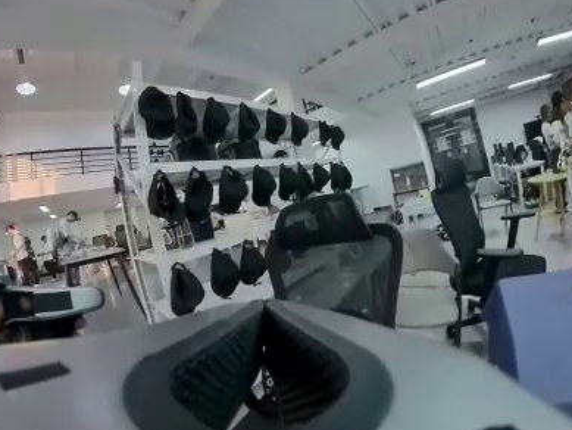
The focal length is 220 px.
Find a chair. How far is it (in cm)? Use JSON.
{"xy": [335, 249], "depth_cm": 78.1}
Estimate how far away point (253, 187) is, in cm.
135.8
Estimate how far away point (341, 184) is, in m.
2.154
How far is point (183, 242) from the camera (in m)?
1.077
